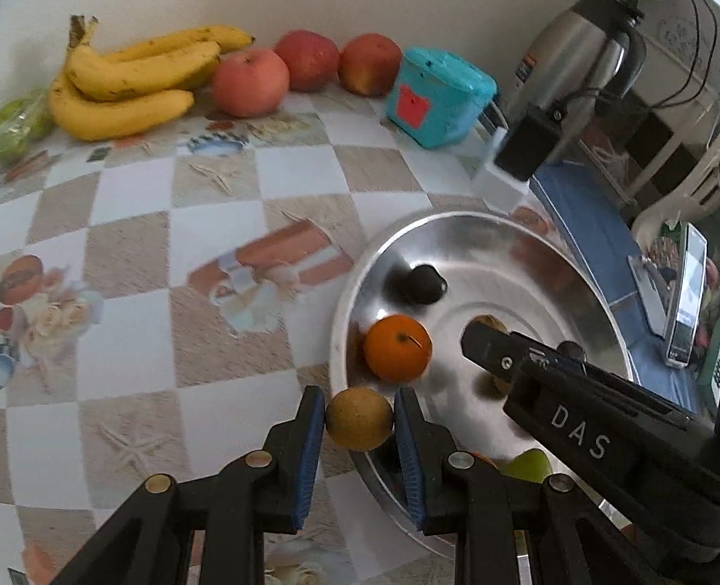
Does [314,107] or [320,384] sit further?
[314,107]

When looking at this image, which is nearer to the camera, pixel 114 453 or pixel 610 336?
pixel 114 453

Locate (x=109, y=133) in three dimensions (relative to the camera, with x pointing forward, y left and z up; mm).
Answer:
(218, 226, 148)

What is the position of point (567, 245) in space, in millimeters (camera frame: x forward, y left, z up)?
(303, -217, 52)

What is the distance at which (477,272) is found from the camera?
9.63 inches

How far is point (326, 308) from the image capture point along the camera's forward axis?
0.201 metres

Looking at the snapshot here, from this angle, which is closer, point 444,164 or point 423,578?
point 423,578

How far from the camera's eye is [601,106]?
0.258 metres

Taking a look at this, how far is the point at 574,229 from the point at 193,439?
15.88 inches

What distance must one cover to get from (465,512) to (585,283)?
24.1 cm

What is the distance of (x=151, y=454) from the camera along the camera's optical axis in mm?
135

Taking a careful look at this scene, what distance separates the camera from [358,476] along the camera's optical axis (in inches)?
6.21

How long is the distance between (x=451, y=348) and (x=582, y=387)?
13.8cm

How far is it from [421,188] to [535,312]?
0.140 metres

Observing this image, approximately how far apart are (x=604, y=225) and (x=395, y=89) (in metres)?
0.317

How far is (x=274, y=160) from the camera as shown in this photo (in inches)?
9.89

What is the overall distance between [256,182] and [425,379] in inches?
7.20

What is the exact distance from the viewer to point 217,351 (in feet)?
0.564

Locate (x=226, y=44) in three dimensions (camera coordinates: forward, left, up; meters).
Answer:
(0.247, 0.130, 0.248)

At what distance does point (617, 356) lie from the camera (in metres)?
0.208

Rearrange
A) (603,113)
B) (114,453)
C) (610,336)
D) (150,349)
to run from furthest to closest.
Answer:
(603,113), (610,336), (150,349), (114,453)

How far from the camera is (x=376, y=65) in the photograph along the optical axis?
30.8 centimetres

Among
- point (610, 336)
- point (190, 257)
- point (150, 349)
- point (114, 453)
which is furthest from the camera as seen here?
point (610, 336)
